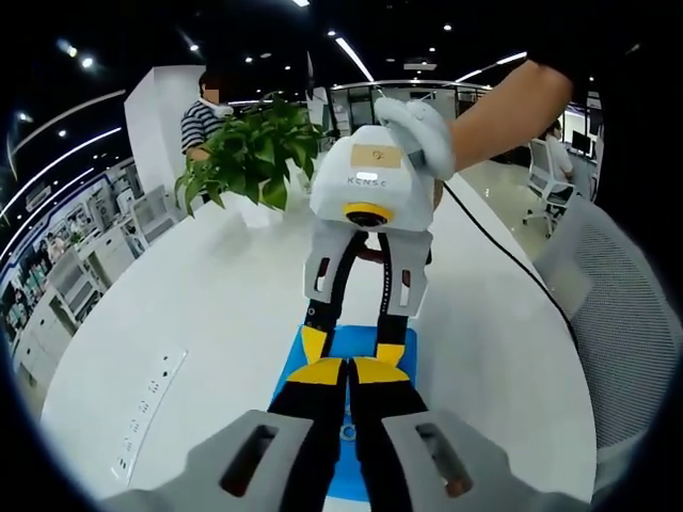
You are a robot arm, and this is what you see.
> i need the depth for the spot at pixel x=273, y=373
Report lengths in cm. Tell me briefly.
Roughly 23.8 centimetres from the viewpoint.
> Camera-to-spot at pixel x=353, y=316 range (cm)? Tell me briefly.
Around 30.2 centimetres.
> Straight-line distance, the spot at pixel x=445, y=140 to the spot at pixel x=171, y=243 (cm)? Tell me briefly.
I'd say 85.7 centimetres.
